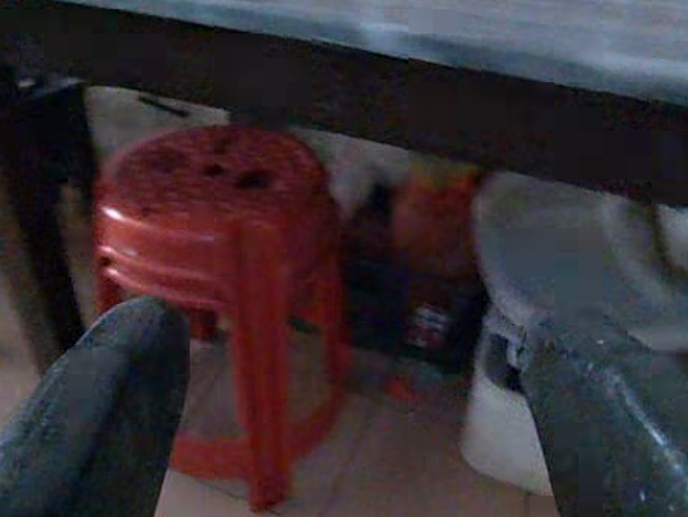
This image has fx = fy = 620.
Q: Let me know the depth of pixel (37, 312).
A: ~78.9 centimeters.
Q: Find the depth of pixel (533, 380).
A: ~9.7 centimeters.
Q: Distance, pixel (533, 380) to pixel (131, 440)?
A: ~6.1 centimeters.
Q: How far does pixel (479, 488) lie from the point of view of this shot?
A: ~87.9 centimeters.
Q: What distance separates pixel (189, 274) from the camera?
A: ~63.6 centimeters.
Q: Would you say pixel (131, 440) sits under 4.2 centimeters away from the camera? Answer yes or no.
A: No.
